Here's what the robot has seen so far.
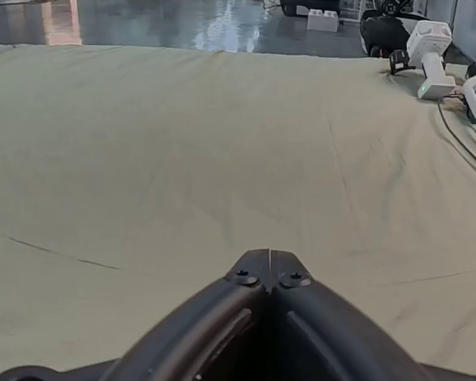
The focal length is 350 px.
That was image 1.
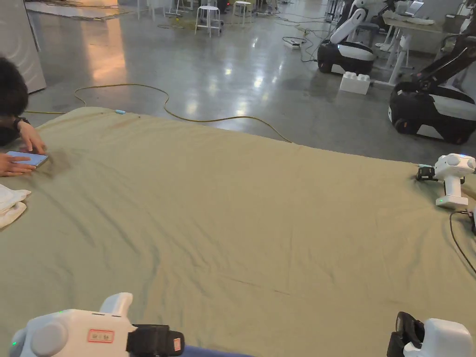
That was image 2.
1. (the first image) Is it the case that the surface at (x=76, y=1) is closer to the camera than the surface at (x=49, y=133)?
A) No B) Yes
A
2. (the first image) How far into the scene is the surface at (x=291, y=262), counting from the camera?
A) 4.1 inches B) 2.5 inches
A
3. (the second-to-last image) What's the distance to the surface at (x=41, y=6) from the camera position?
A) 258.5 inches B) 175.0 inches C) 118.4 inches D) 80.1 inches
B
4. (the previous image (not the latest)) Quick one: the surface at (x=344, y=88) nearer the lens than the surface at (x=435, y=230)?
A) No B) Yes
A
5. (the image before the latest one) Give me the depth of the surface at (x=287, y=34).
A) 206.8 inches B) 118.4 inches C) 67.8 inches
B
